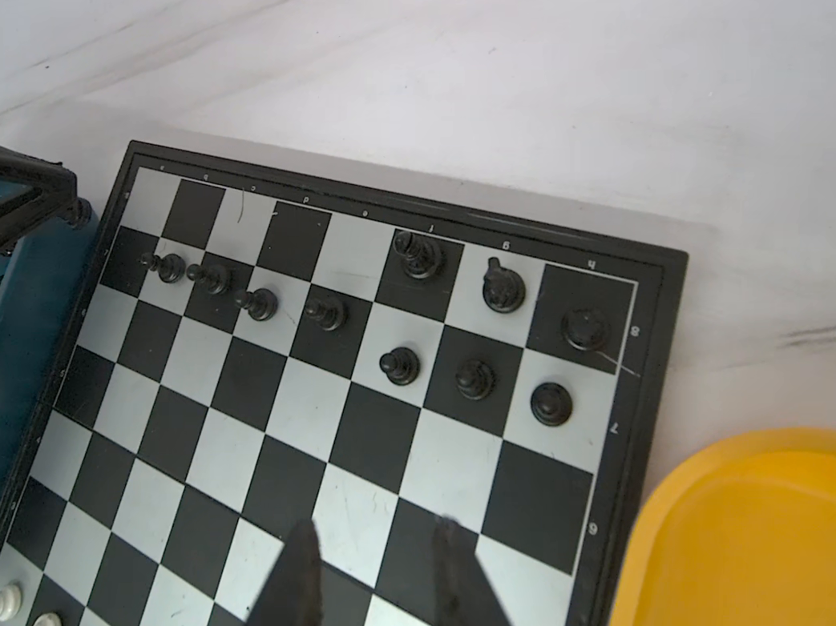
(1) To get the yellow oblong plastic bin @ (819,553) out of the picture by the shortest sideways route, do I slide it right or left?
Solution: right
(2) Which image half, right or left, should the arm drop a lid in so it is on the other side from the part of the board @ (221,426)?
Solution: right
